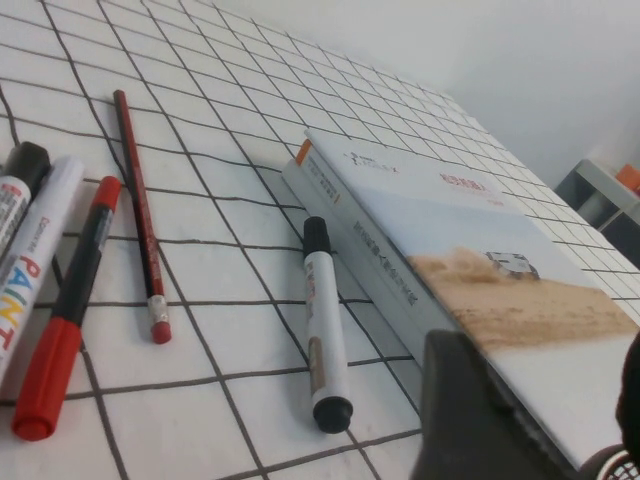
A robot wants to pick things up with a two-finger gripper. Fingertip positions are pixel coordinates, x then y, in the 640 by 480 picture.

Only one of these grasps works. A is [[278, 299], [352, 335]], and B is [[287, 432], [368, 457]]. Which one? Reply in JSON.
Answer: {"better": "A", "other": "slips"}

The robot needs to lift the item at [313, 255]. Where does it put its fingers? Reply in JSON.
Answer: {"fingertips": [[283, 297], [346, 322]]}

